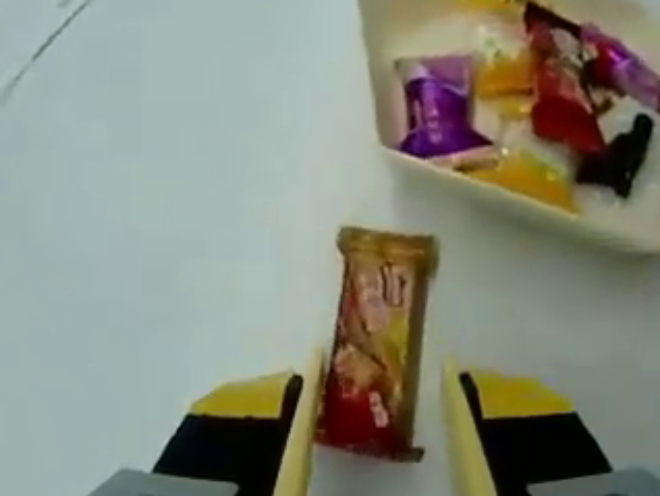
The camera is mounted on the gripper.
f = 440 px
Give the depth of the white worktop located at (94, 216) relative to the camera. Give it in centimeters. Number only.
18.2
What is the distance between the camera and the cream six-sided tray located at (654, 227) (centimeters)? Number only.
15.8
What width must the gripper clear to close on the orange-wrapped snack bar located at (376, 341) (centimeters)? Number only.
2.9
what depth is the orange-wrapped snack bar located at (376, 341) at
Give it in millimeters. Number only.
139
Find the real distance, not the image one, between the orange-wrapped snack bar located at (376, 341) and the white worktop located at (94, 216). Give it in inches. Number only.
5.8
